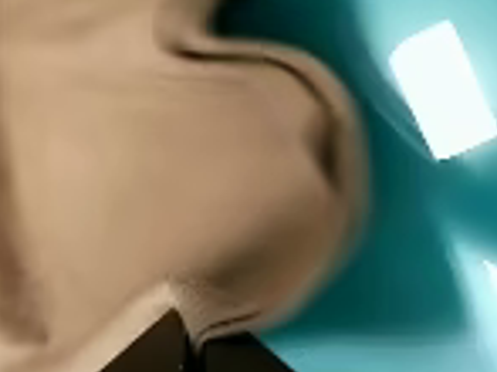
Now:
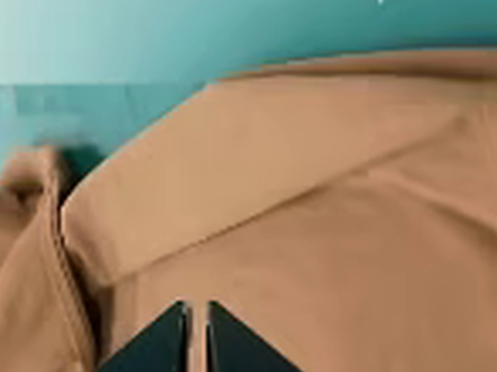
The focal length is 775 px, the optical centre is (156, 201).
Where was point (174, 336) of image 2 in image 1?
on the gripper
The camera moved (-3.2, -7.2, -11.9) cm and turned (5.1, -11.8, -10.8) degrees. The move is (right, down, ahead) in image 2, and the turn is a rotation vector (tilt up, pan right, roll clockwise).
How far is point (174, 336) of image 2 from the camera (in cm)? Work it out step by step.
In image 1: it moves with the camera, so can't triangulate
Estimated depth ≈ 14.6 cm
